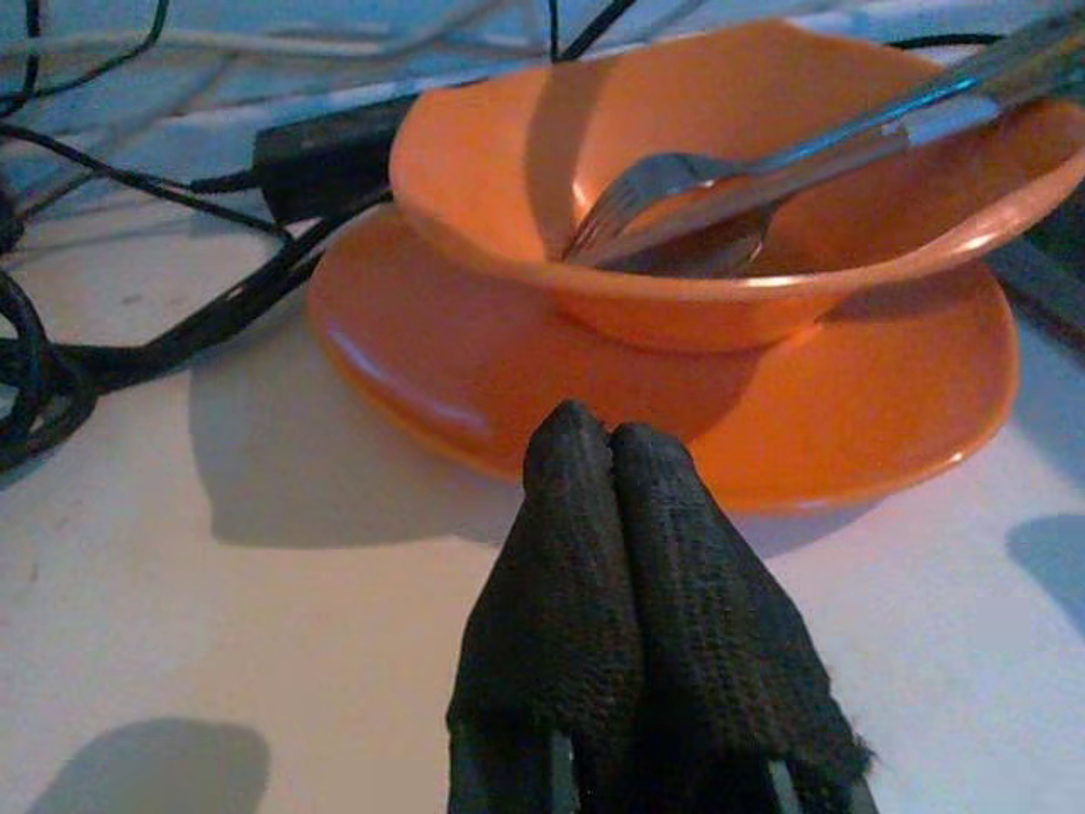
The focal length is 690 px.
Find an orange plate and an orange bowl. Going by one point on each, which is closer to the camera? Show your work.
Orange plate: at (875, 399), depth ≈ 18.7 cm
Orange bowl: at (502, 161), depth ≈ 24.6 cm
Comparison: 18.7 < 24.6
Closer to the camera: orange plate
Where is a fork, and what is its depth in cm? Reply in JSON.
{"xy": [662, 177], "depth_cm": 22.7}
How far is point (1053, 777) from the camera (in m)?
0.12
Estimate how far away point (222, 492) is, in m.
0.20
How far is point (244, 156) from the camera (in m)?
0.35
